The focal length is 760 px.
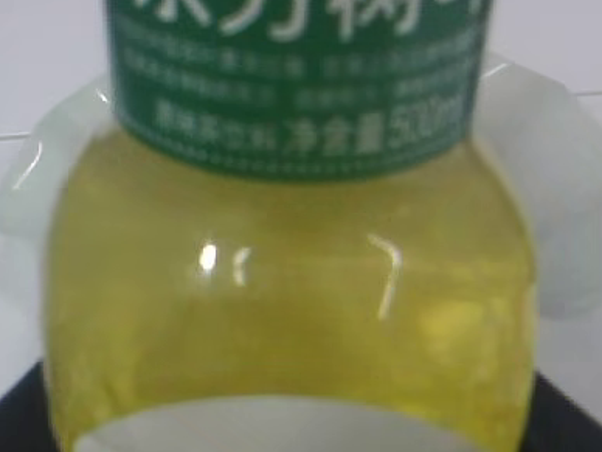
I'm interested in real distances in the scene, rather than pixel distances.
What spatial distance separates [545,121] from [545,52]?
0.141m

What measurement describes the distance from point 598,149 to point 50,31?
0.338 m

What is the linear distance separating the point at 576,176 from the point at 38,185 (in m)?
0.235

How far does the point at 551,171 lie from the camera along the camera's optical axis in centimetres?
35.1

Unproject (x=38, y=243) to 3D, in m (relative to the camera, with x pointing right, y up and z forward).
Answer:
(-0.110, -0.007, 0.317)

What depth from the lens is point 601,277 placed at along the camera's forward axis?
0.975 ft

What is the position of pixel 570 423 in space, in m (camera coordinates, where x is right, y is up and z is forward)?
(0.030, -0.022, 0.088)

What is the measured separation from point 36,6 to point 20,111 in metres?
0.147

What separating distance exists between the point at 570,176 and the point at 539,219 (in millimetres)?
37

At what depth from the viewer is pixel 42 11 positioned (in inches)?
20.05

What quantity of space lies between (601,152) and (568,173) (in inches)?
0.98

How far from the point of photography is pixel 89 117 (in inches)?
12.59

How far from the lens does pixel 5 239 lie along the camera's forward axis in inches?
12.65

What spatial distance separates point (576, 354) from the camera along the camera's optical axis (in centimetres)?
26.8

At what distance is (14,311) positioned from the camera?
0.948 feet

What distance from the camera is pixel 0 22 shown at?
0.498 metres

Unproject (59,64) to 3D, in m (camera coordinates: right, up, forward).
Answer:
(-0.145, 0.097, 0.447)

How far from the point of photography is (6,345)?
0.904 ft
